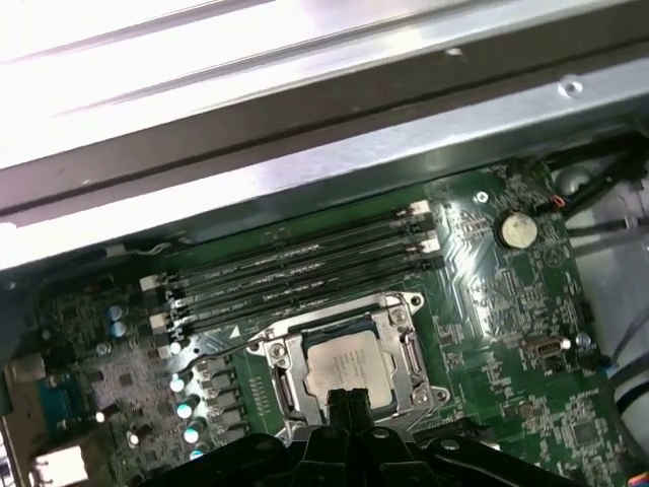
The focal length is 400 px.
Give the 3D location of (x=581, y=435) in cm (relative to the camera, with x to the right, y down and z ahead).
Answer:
(15.0, 10.8, 23.1)

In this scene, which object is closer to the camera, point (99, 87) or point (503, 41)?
point (503, 41)

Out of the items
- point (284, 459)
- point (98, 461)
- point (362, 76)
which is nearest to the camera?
point (362, 76)

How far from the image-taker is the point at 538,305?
9.11 inches

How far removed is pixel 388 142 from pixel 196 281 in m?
0.17

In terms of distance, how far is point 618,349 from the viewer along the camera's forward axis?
244mm

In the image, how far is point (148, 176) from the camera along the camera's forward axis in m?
0.08

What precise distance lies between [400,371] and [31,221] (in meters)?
0.19

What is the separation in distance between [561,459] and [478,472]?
7.04 inches

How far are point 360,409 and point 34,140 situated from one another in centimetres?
24.5

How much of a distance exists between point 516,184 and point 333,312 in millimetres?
130

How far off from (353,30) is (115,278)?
20.4 centimetres

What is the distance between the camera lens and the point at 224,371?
0.739ft

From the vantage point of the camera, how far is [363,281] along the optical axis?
22.7 centimetres

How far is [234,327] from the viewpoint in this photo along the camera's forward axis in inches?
8.96

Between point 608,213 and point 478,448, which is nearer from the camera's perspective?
point 478,448

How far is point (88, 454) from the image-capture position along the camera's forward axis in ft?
0.66

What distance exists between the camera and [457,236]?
0.23 metres

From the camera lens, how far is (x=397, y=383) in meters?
0.22

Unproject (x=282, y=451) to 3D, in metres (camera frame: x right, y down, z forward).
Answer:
(-0.011, 0.052, 0.103)

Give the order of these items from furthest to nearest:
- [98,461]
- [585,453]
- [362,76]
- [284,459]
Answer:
[585,453], [98,461], [284,459], [362,76]

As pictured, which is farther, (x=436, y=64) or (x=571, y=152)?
(x=571, y=152)

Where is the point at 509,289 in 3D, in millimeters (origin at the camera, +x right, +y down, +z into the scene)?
(108, 23, 231)
